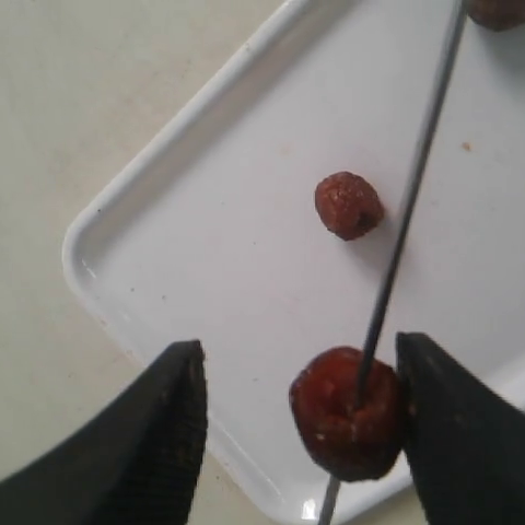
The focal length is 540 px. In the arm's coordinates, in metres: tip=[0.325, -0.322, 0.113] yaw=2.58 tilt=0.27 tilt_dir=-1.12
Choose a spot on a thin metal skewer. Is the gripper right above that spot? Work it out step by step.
Thin metal skewer: pixel (407, 209)
Spot straight below the gripper: (297, 381)
Error right in the image: about 0.021 m
Error up in the image: about 0.020 m
Image right, in the arm's axes = (cos(yaw), sin(yaw)) = (cos(2.58), sin(2.58)) = (-0.846, 0.533)
Image up, in the arm's axes = (-sin(yaw), cos(yaw)) = (-0.533, -0.846)
Move = error right * image right + error up * image up = 0.021 * (-0.846, 0.533) + 0.020 * (-0.533, -0.846) = (-0.028, -0.006) m
Goal = tip + move = (0.325, -0.322) + (-0.028, -0.006) = (0.297, -0.328) m
Length of the move = sqrt((-0.028)^2 + (-0.006)^2) = 0.029 m
Lined up (within 0.02 m)? 0.029 >= 0.02, so no
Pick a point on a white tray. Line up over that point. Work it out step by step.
White tray: pixel (217, 252)
Spot straight below the gripper: (297, 381)
Error right in the image: about -0.065 m
Error up in the image: about -0.003 m
Image right, in the arm's axes = (cos(yaw), sin(yaw)) = (cos(2.58), sin(2.58)) = (-0.846, 0.533)
Image up, in the arm's axes = (-sin(yaw), cos(yaw)) = (-0.533, -0.846)
Move = error right * image right + error up * image up = -0.065 * (-0.846, 0.533) + (-0.003) * (-0.533, -0.846) = (0.057, -0.032) m
Goal = tip + move = (0.325, -0.322) + (0.057, -0.032) = (0.382, -0.354) m
Length of the move = sqrt(0.057^2 + (-0.032)^2) = 0.065 m
Lined up before the move (within 0.02 m)? 0.065 >= 0.02, so no
